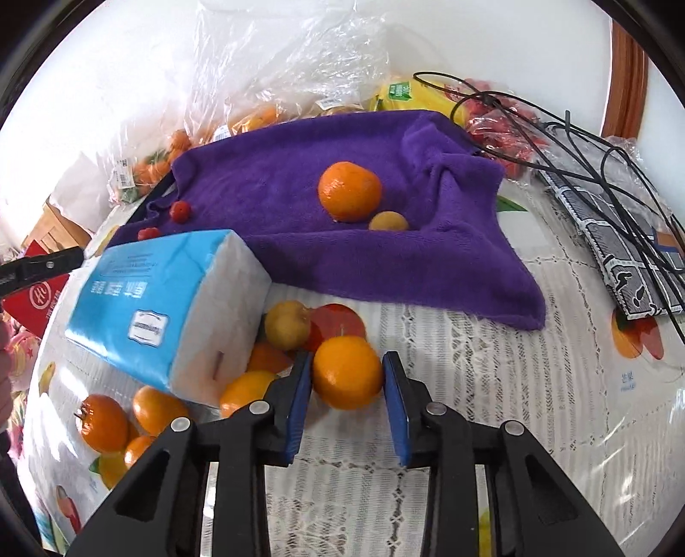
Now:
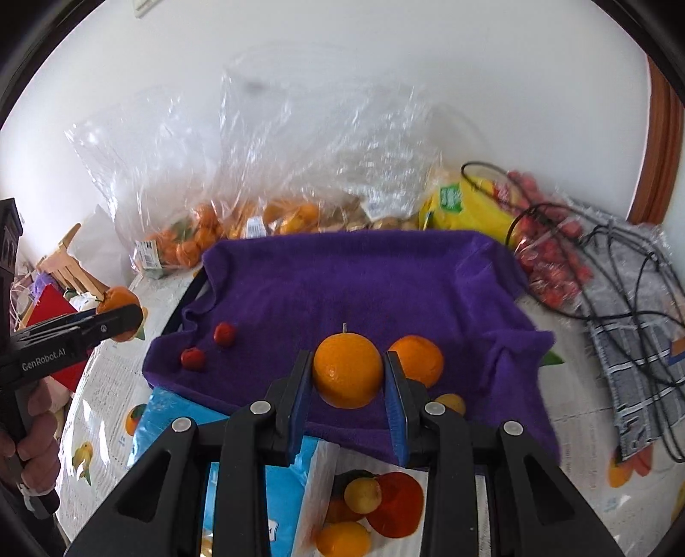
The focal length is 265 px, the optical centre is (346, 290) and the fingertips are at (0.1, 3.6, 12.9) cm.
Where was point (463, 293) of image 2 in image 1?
[408, 150]
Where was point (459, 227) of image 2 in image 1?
[406, 108]
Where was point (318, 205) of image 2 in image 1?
[277, 106]
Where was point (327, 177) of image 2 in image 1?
[286, 83]
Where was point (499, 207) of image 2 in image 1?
[448, 97]
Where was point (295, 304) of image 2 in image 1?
[249, 181]
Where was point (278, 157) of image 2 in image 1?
[242, 71]
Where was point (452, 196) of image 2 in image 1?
[401, 88]
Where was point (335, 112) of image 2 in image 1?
[293, 29]
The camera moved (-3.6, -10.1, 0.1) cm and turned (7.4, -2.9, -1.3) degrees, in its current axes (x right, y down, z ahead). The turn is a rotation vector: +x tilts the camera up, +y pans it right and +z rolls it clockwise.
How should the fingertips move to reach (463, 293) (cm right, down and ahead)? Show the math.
Same point in image 1: (408, 150)
Lens distortion: too large to triangulate
Depth by eye ≈ 22.2 cm
Right of the camera ≈ 10.5 cm
Down from the camera ≈ 0.3 cm
From the fingertips = (right, down, depth) − fingertips = (10.5, 0.3, 22.2) − (0.1, 3.6, 12.9) = (10.4, -3.3, 9.3) cm
Would the fingertips close on that exact spot? no
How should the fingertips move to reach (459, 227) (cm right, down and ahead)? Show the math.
Same point in image 1: (406, 108)
Lens distortion: too large to triangulate
Depth by eye ≈ 26.2 cm
Right of the camera ≈ 12.1 cm
Down from the camera ≈ -6.8 cm
From the fingertips = (right, down, depth) − fingertips = (12.1, -6.8, 26.2) − (0.1, 3.6, 12.9) = (12.0, -10.4, 13.3) cm
Would the fingertips close on that exact spot? no
